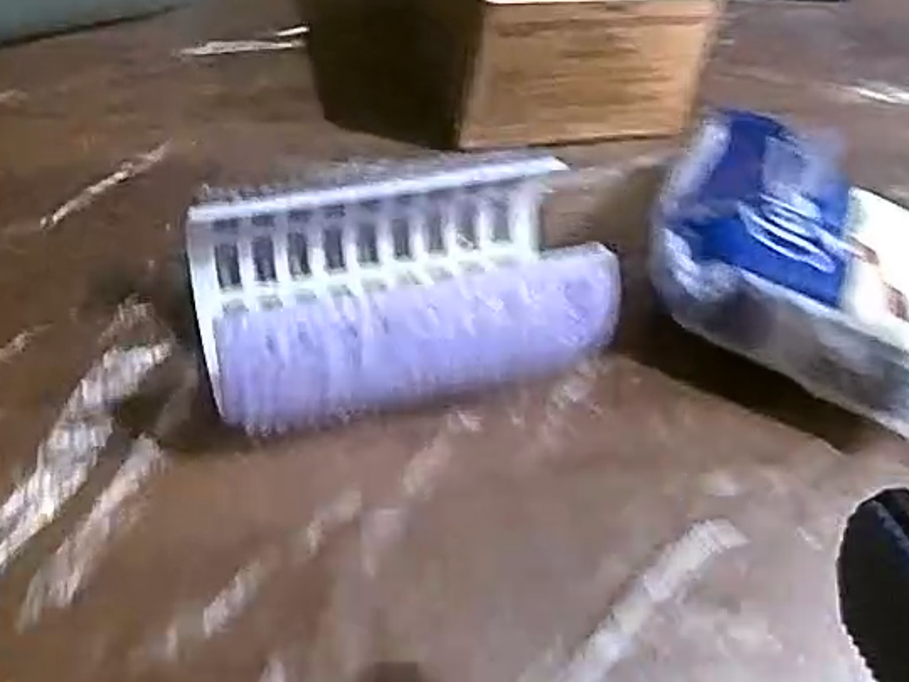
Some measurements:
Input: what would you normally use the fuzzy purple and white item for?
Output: it looks like a hair roller, which is used for curling hair.
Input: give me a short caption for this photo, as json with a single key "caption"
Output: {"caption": "a few household items on a shiny brown surface, slightly blurred by motion"}
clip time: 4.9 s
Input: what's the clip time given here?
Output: 4.9 s
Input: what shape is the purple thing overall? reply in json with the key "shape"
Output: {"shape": "hollow cylinder with an open gap along its length"}
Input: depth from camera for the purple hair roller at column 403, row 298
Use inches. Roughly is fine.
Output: about 7 inches
